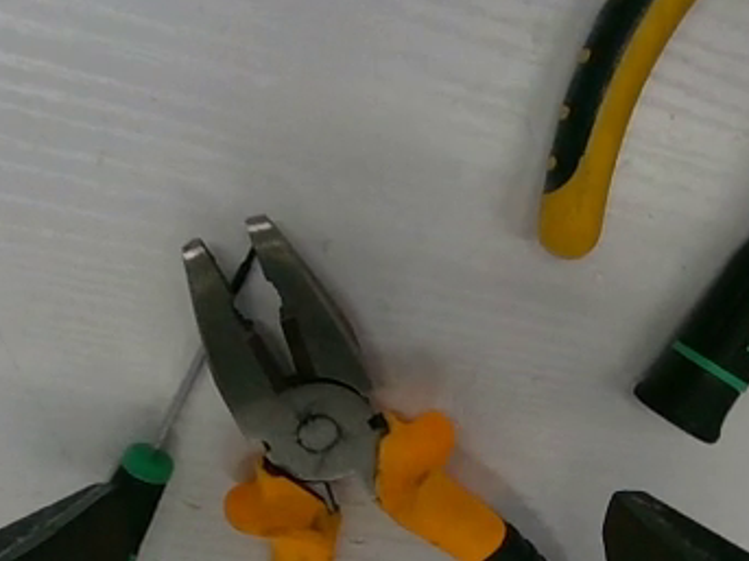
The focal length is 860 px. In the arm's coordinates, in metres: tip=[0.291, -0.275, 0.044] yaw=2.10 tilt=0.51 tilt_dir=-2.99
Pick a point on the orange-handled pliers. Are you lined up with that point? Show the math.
Orange-handled pliers: pixel (315, 422)
Where the gripper would land: (353, 468)
Error right in the image: about -0.006 m
Error up in the image: about 0.011 m
Image right, in the arm's axes = (cos(yaw), sin(yaw)) = (cos(2.10), sin(2.10)) = (-0.505, 0.863)
Image up, in the arm's axes = (-sin(yaw), cos(yaw)) = (-0.863, -0.505)
Move = error right * image right + error up * image up = -0.006 * (-0.505, 0.863) + 0.011 * (-0.863, -0.505) = (-0.006, -0.011) m
Target = tip + move = (0.291, -0.275) + (-0.006, -0.011) = (0.285, -0.286) m
Distance to move = sqrt((-0.006)^2 + (-0.011)^2) = 0.013 m
Lined up (within 0.02 m)? 0.013 < 0.02, so yes
